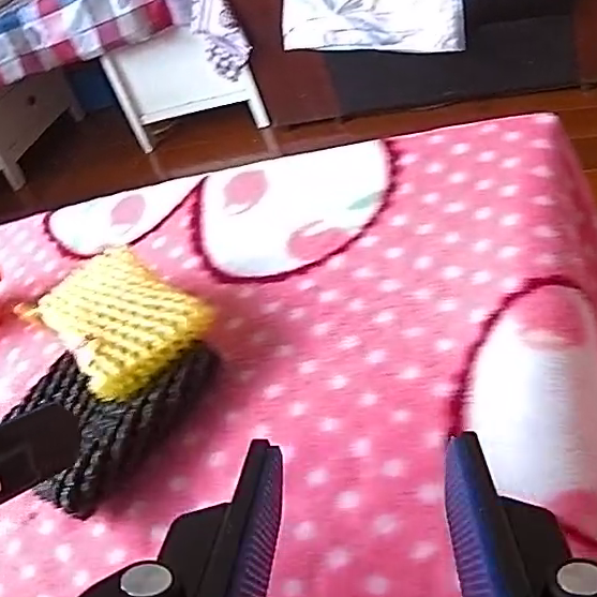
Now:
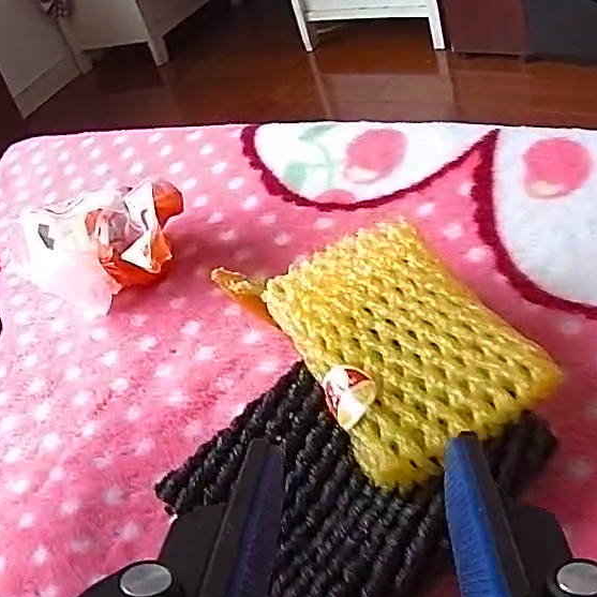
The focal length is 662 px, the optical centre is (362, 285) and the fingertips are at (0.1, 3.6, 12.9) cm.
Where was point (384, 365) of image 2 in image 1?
[104, 330]
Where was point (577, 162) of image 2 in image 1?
[259, 184]
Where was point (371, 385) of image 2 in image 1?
[96, 342]
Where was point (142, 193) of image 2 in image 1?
out of view
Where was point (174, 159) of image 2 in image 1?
[0, 247]
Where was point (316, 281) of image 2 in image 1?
[68, 292]
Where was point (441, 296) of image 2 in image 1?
[140, 283]
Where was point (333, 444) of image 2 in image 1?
[85, 388]
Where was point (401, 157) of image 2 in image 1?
[143, 210]
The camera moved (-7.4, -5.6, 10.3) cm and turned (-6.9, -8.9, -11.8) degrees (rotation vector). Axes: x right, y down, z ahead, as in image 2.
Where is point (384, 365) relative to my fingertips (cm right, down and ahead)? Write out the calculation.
Match in image 1: (104, 330)
Lens distortion: too large to triangulate
Depth by eye: about 18.5 cm
Right of the camera = (x - centre x) * depth / focal length = (384 - 362) * 18.5 / 662 = 0.6 cm
Down from the camera = (y - centre y) * depth / focal length = (365 - 285) * 18.5 / 662 = 2.2 cm
Offset = (right, down, depth) - fingertips = (0.6, 2.2, 18.5) - (0.1, 3.6, 12.9) = (0.5, -1.4, 5.6) cm
If I closed now, would that point be between the fingertips? no
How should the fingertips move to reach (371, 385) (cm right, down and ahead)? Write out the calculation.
Match in image 1: (96, 342)
Lens distortion: significant, but it mostly cancels in the depth
With the camera's turn undone = (96, 342) rotated by (6.9, 8.9, 11.8) degrees = (211, 219)
Parallax in y = 219 - 385 = -166 px
Pixels from centre = 219 - 285 = -66 px
Depth = (focal length * move down - pixels from centre * move ahead) / parallax = (662 * (-5.6) - (-66) * 10.3) / (-166) = (-3707.2 - (-679.8)) / (-166) = -3027.4 / (-166) = 18.2 cm
Right of the camera = (x - centre x) * depth / focal length = (371 - 362) * 18.2 / 662 = 0.2 cm
Down from the camera = (y - centre y) * depth / focal length = (385 - 285) * 18.2 / 662 = 2.7 cm
Offset = (right, down, depth) - fingertips = (0.2, 2.7, 18.2) - (0.1, 3.6, 12.9) = (0.1, -0.9, 5.3) cm
If I closed now, would that point be between the fingertips? no
